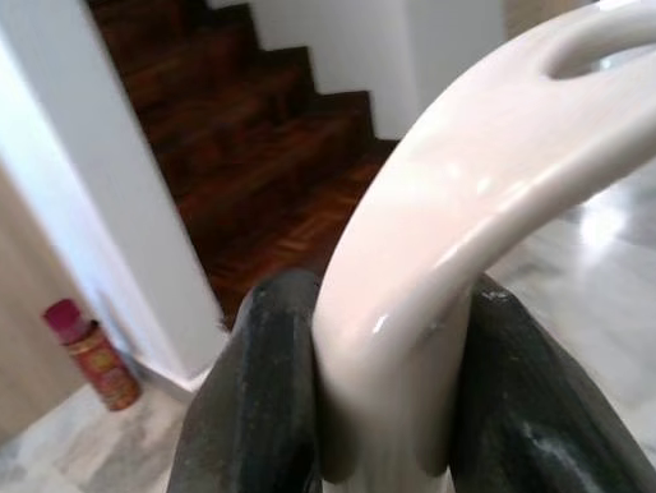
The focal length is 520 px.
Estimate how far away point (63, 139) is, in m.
0.88
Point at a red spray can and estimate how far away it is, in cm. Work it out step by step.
Pixel: (95, 351)
Edge pixels: (76, 365), (110, 341)
Size in pixels = √((110 - 76)² + (365 - 341)²) = 42 px
Real size ≈ 9.6 cm
Distance = focal length × real size / size in pixels = 520 × 9.6 / 42 = 118.9 cm
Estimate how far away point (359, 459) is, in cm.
7.1
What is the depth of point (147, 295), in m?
1.04
